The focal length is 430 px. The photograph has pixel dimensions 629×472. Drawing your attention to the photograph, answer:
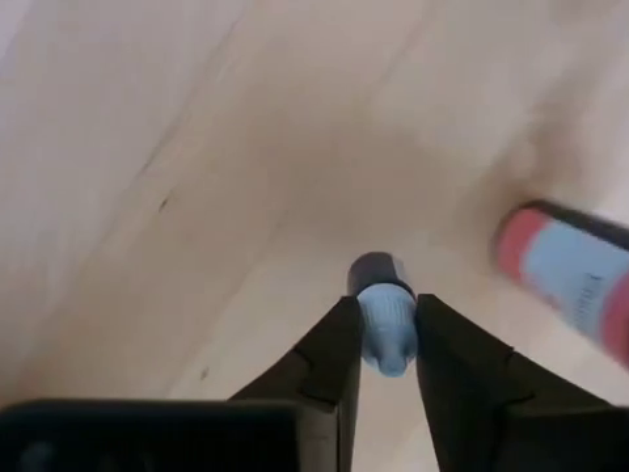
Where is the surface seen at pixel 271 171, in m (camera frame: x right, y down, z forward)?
(-0.014, -0.022, 0.144)

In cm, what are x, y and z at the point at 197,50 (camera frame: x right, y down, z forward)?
(-3.6, -5.7, 13.1)

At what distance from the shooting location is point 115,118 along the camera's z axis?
13.4 centimetres

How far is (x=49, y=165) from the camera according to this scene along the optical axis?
0.447 feet

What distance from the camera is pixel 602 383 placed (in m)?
0.19

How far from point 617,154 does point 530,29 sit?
0.197ft

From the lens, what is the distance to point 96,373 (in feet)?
0.52

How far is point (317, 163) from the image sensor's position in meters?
0.14

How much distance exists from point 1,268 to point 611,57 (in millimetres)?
222

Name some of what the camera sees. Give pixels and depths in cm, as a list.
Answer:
- tiny pale blue bottle (384, 325): 9.5 cm
- red-banded bottle (613, 295): 10.3 cm

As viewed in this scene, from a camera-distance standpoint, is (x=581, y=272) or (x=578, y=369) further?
(x=578, y=369)

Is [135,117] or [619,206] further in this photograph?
[619,206]

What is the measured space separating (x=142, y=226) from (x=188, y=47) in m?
0.06

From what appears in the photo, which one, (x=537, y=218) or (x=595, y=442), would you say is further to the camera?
(x=537, y=218)

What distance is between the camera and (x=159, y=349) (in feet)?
0.52

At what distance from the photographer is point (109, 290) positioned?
15.0 centimetres

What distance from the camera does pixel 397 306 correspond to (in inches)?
3.86
